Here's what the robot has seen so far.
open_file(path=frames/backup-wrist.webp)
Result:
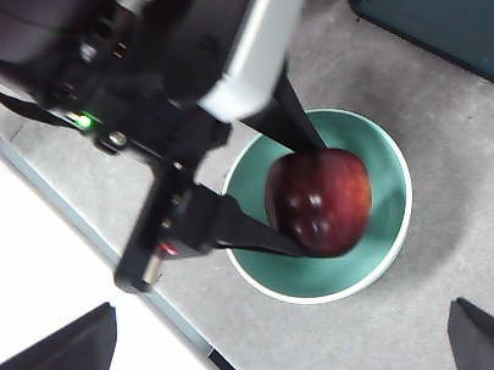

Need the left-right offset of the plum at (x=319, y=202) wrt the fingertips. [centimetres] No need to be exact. 2 to the right
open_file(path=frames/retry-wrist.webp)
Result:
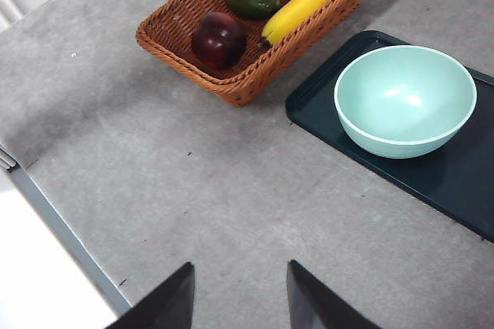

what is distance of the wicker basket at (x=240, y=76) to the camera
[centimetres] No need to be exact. 38
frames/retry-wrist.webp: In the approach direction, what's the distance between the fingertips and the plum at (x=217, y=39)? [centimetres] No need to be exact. 36
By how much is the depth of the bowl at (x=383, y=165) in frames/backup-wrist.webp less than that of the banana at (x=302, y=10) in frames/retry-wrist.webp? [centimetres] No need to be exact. 10
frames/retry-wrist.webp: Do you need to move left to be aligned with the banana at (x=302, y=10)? no
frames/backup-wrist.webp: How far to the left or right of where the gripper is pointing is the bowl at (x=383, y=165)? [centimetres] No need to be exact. 6 to the right
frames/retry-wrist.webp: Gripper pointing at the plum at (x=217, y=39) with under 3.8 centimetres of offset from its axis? no
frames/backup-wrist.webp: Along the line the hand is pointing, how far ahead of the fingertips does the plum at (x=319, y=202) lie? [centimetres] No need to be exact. 15
